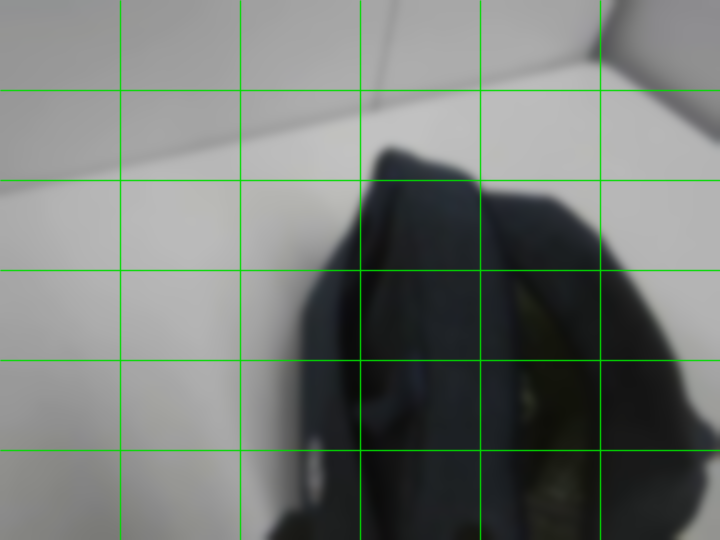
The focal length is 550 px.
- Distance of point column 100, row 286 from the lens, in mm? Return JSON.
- {"answer_mm": 440}
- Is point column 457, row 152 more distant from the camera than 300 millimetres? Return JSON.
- {"answer": true}
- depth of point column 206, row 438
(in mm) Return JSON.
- {"answer_mm": 388}
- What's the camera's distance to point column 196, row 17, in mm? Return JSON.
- {"answer_mm": 464}
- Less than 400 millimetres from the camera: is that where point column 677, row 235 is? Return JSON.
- {"answer": false}
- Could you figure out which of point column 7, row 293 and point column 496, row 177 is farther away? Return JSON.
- {"answer": "point column 496, row 177"}
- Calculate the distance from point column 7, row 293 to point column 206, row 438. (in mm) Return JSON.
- {"answer_mm": 196}
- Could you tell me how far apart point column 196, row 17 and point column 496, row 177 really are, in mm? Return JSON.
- {"answer_mm": 319}
